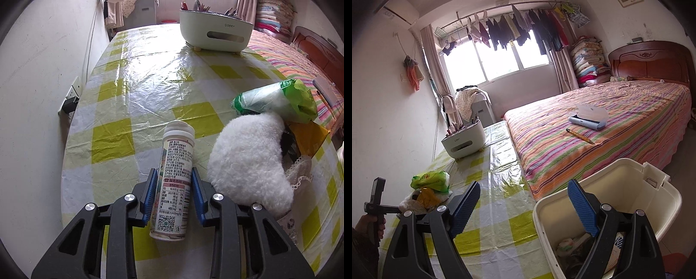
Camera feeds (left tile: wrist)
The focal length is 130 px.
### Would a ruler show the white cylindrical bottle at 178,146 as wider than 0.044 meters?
No

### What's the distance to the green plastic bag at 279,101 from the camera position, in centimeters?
8.7 centimeters

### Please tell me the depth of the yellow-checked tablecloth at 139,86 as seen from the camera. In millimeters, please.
207 millimeters

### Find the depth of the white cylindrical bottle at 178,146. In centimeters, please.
10.9 centimeters

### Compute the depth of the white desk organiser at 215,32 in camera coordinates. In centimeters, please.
23.4 centimeters

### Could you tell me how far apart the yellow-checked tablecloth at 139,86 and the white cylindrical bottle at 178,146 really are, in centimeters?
15.0 centimeters

